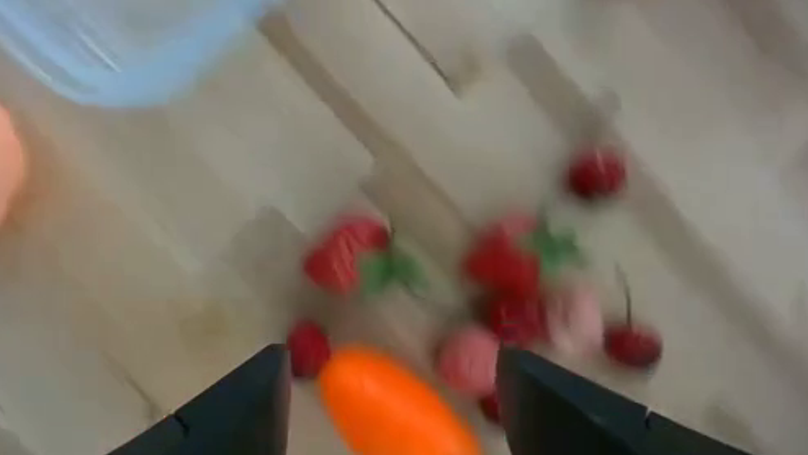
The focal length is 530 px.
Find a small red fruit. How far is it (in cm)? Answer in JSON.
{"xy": [306, 337], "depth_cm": 20.1}
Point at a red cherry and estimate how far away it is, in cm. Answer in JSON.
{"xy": [597, 174], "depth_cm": 21.1}
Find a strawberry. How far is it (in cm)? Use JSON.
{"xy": [344, 264], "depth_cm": 19.0}
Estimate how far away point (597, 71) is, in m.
0.230
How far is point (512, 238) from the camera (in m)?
0.197
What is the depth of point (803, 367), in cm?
24.9
